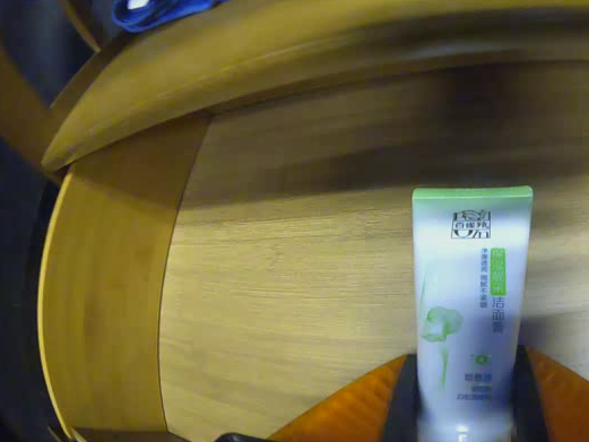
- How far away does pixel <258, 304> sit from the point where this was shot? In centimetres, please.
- 22.6 centimetres
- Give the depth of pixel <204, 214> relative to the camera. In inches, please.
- 11.4 inches
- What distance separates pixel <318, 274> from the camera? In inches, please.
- 8.3 inches
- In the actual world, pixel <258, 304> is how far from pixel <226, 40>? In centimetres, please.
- 16.6 centimetres
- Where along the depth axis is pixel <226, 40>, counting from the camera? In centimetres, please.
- 12.9 centimetres
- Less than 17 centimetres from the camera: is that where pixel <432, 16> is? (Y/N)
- Y
